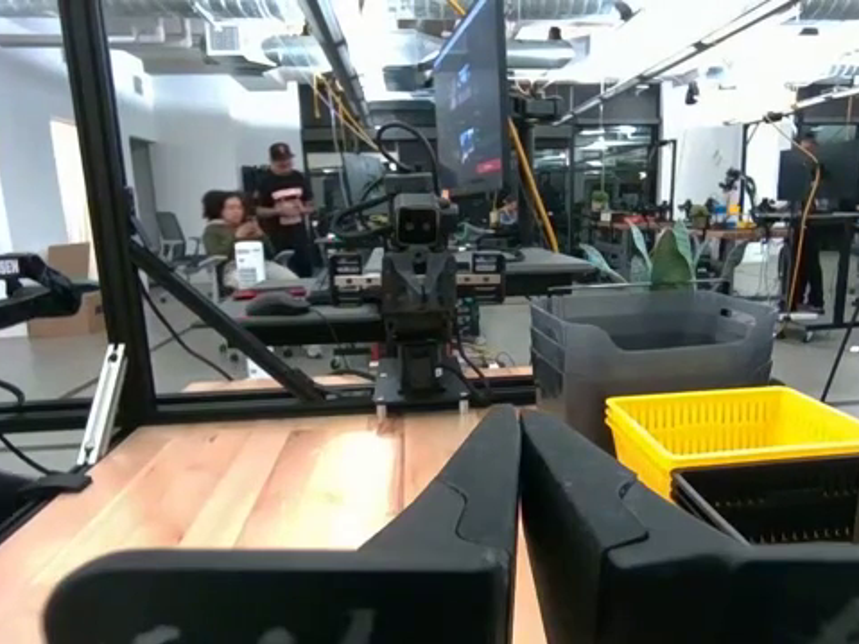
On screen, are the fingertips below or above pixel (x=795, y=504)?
In the photo, the fingertips are above pixel (x=795, y=504).
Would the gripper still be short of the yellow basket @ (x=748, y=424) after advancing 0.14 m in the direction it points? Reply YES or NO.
YES
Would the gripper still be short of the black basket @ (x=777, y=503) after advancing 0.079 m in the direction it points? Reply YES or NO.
YES
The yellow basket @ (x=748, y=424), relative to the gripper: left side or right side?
right
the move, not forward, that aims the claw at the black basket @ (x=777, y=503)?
The move is 0.177 m right and 0.169 m down.
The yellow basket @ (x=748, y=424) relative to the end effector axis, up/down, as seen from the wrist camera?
A correction of 0.193 m down.
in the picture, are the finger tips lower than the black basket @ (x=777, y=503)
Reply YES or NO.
NO.
